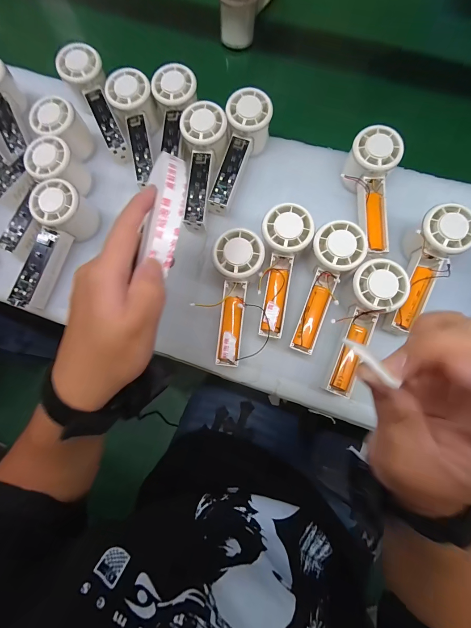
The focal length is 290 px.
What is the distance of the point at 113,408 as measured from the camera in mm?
227

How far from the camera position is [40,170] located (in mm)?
356

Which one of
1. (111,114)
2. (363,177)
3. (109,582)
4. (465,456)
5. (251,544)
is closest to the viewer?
(465,456)

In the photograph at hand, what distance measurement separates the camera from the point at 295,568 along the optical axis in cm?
30.7

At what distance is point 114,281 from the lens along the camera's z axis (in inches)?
7.36

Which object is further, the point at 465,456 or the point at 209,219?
the point at 209,219

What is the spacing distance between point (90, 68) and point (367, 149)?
37.5 centimetres

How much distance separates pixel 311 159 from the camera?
411mm

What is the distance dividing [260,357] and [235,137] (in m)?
0.279

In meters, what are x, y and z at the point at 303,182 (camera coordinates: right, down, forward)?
(0.092, -0.177, 0.396)

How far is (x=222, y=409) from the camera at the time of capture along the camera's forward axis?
1.626 feet

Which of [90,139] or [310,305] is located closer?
[310,305]

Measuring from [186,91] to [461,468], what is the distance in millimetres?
462

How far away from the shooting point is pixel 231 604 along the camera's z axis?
24.0 cm

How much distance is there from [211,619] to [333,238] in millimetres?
342

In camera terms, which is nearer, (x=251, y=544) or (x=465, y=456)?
(x=465, y=456)

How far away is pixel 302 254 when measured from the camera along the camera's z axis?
374mm

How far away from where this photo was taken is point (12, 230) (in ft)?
1.172

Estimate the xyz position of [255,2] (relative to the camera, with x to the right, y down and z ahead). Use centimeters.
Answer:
(3.0, -46.4, 43.7)

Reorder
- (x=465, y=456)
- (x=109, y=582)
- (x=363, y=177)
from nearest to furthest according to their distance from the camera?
(x=465, y=456), (x=109, y=582), (x=363, y=177)

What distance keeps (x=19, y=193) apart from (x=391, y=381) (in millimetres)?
468

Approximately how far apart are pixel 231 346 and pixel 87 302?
0.170 metres

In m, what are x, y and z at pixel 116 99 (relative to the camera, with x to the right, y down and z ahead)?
(-0.154, -0.277, 0.379)
